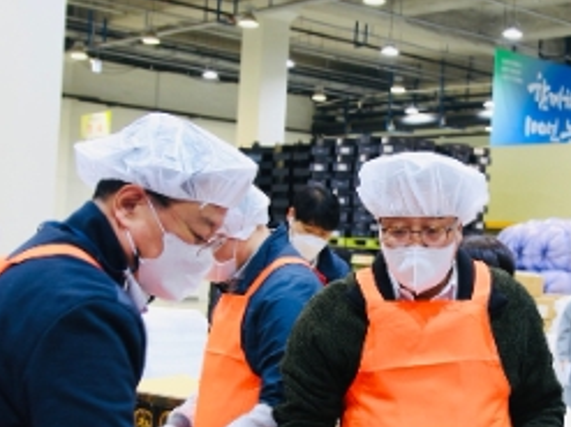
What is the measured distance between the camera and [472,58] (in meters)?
19.9

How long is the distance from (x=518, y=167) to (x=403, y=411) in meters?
12.6

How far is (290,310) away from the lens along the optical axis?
2.41 m

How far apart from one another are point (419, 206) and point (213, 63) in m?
18.4

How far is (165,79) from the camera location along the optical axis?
2252 centimetres

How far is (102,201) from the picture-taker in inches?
64.7

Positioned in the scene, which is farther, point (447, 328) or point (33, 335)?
point (447, 328)

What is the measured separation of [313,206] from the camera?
3.55 metres

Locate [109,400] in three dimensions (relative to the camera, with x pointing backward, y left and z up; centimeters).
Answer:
(-140, 22, -24)

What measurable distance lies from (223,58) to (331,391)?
1849 centimetres

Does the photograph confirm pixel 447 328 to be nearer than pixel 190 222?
No

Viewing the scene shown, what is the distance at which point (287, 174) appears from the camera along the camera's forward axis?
10.4 m

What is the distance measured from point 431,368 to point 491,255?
2.13m

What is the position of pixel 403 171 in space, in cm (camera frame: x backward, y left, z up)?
(-225, -24, 9)

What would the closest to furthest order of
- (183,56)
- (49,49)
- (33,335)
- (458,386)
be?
(33,335), (458,386), (49,49), (183,56)

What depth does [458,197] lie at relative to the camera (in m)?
2.25

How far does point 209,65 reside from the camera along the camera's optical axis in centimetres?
2041

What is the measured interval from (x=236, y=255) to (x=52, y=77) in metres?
3.78

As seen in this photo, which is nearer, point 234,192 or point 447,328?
point 234,192

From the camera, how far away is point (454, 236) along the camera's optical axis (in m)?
2.25

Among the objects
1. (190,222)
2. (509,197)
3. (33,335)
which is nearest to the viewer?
(33,335)

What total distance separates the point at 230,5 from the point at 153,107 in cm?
586

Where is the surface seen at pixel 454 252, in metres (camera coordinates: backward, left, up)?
(-2.24, -0.35, -0.08)
